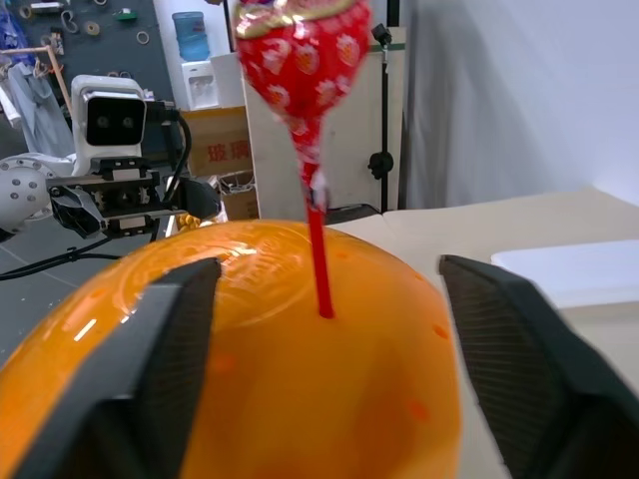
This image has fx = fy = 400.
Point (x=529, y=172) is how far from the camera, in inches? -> around 34.5 in
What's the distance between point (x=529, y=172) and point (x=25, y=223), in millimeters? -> around 919 mm
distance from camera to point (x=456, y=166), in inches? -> around 44.2 in
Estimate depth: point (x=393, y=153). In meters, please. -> around 1.141 m
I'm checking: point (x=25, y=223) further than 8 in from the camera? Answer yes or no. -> yes
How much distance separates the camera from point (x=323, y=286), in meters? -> around 0.113 m
